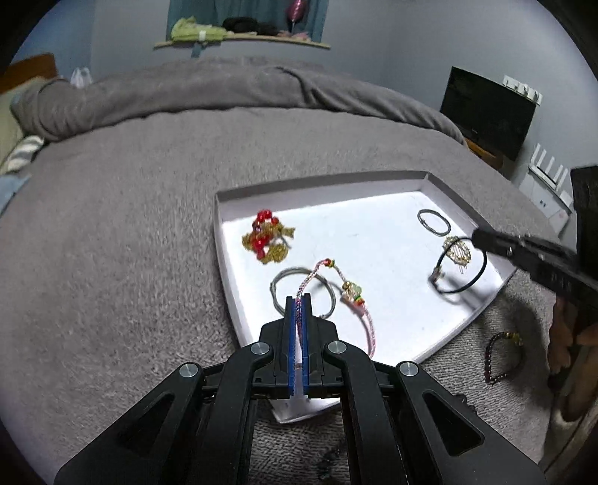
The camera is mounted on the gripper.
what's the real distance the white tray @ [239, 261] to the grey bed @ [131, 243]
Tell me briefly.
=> About 11.5 cm apart.
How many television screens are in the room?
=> There is one television screen.
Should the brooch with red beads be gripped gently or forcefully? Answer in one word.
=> Gently
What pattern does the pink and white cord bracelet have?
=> Twisted, candy-like stripes
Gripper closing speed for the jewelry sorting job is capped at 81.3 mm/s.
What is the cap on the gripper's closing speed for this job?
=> The closing speed is capped at 81.3 mm/s.
